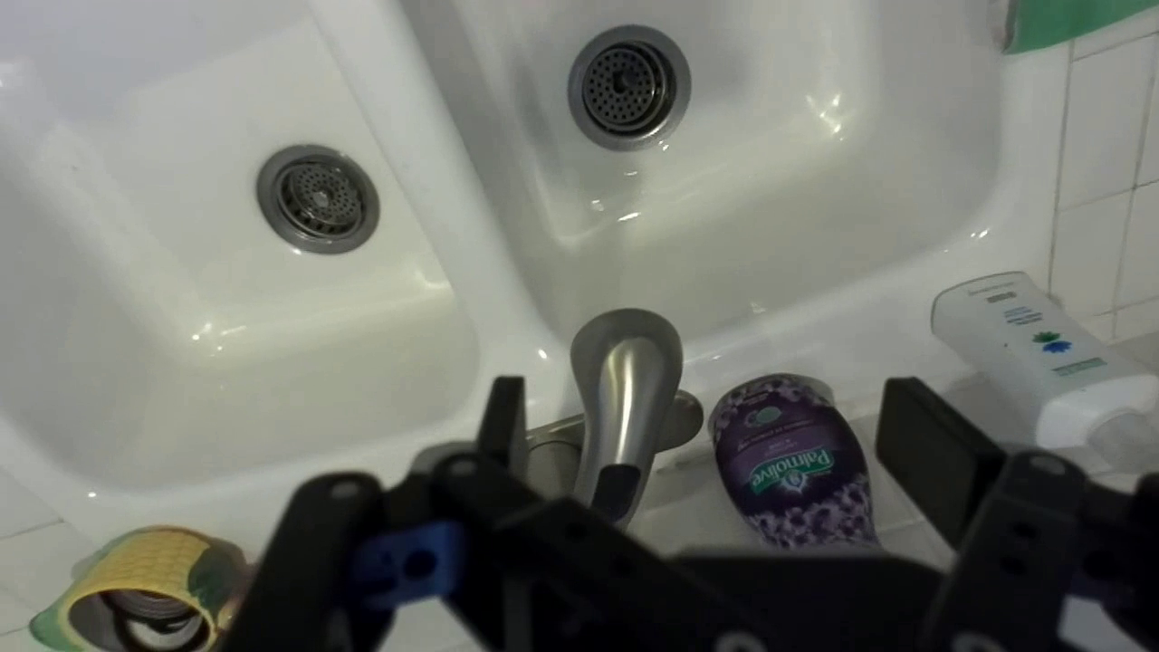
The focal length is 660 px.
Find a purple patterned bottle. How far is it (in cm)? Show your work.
Location: (790, 460)
Edges: (724, 481), (861, 451)
Size in the image = sqrt((861 - 724)**2 + (481 - 451)**2) = 140 px
Actual size ~ 9.8 cm
Depth = focal length * actual size / size in the image = 660 * 9.8 / 140 = 46.2 cm
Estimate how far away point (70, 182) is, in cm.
59.0
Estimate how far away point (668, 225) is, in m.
0.657
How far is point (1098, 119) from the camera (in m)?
0.449
